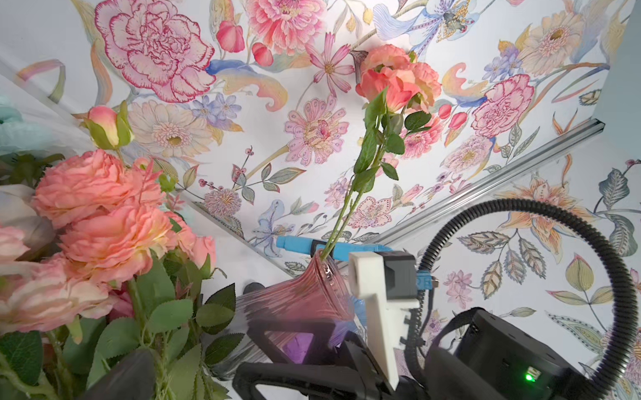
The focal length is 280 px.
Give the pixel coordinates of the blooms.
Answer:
(100, 214)

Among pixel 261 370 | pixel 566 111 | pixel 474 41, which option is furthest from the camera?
pixel 566 111

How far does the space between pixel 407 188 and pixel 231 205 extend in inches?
19.12

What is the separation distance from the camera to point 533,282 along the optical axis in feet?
2.489

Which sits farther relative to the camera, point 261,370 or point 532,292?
point 532,292

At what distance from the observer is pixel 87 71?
368 millimetres

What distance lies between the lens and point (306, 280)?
375 millimetres

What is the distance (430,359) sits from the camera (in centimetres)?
9.8

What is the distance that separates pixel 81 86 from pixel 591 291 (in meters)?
1.073

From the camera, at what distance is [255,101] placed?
488mm

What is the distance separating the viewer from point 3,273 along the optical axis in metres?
0.120

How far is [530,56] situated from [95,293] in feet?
2.684

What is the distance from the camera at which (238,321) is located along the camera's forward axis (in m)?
0.375

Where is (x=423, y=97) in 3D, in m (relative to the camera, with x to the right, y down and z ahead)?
(0.146, -0.139, 0.433)

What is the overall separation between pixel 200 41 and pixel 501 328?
0.464 m

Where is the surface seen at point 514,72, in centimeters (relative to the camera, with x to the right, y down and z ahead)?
(40.7, -25.4, 65.6)

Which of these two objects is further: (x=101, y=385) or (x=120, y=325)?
(x=120, y=325)

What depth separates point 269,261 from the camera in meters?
0.794

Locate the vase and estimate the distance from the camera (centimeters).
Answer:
(296, 300), 37.3 centimeters
